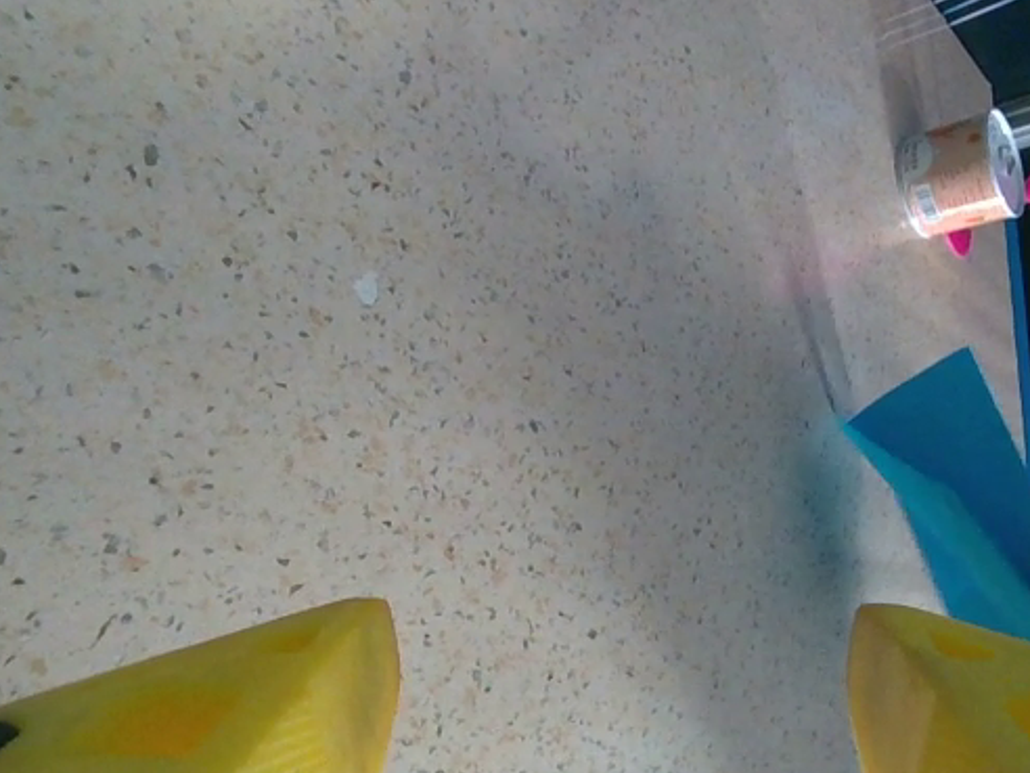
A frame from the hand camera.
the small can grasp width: 8.9 cm
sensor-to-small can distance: 54.8 cm
